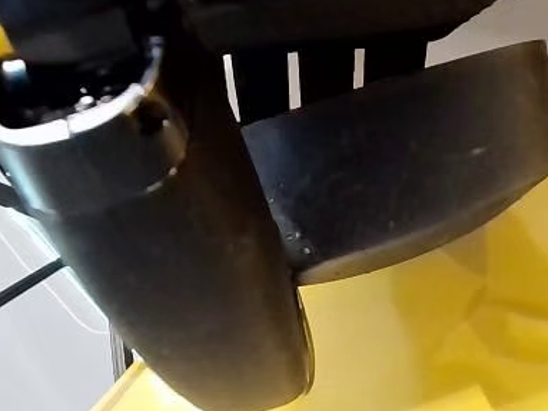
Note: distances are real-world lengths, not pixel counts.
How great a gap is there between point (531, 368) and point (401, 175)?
2.13 inches

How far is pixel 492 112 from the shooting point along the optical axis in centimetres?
7.6

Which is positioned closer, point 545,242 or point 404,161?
point 404,161

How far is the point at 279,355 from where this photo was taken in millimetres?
75

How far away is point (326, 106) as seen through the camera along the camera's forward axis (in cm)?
7.8

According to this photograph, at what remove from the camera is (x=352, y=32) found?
5.3 centimetres

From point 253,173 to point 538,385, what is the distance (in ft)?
0.240

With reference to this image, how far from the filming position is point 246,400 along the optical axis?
0.080 meters

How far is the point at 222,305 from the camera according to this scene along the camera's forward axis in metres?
0.065

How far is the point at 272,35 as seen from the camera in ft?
0.175

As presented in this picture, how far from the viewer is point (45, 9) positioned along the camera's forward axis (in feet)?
0.161

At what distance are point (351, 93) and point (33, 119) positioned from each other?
5.0 centimetres

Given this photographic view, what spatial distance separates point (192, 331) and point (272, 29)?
0.045m

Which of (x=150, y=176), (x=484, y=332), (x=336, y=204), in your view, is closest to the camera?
(x=150, y=176)

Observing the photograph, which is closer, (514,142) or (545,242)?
(514,142)

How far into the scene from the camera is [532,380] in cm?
8.7

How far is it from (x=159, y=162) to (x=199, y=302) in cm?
2.3

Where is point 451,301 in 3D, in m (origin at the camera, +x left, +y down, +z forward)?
(-0.053, 0.029, 0.128)

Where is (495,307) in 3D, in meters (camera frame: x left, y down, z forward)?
(-0.059, 0.027, 0.112)

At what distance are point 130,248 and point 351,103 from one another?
0.148 ft

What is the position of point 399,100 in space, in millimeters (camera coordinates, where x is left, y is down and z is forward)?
(-22, -18, 75)

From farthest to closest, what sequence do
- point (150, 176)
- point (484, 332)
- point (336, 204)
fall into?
1. point (484, 332)
2. point (336, 204)
3. point (150, 176)

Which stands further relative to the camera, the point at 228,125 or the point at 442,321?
the point at 442,321
